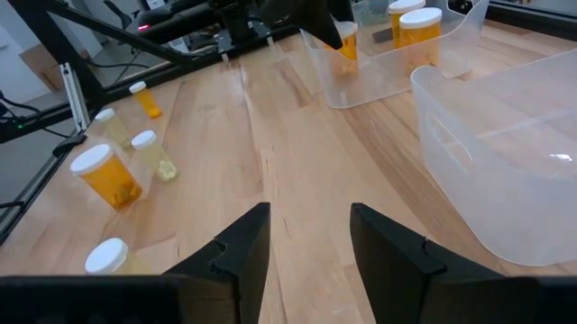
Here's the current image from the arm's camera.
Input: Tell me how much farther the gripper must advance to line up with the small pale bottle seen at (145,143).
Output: 21.1 centimetres
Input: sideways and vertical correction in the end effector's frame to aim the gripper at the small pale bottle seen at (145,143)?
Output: left 16.6 centimetres and down 3.6 centimetres
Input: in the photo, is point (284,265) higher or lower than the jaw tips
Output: lower
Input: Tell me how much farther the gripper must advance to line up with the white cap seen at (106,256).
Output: 6.4 centimetres
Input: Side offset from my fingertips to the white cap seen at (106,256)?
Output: left 13.1 centimetres
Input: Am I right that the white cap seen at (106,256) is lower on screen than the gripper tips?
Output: yes
